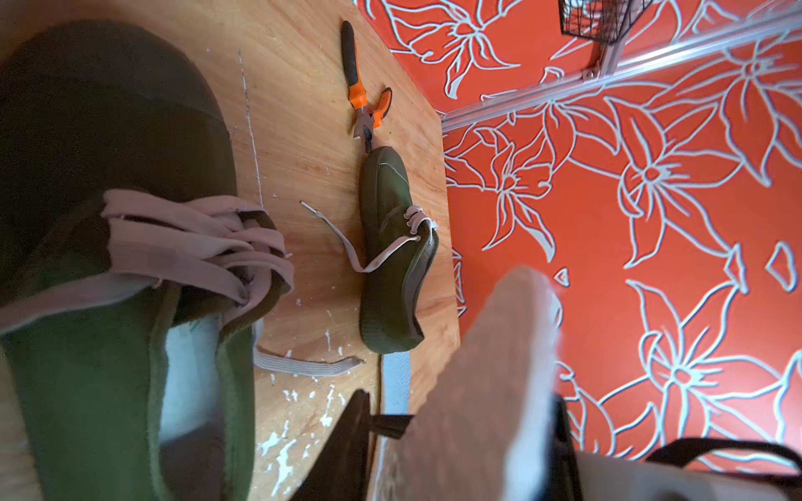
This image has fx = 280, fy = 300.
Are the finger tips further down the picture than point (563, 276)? yes
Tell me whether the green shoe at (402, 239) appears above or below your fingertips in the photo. above
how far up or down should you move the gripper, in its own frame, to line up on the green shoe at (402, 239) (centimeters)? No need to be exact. down: 5 cm
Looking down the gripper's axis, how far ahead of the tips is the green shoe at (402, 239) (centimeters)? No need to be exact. 22 cm
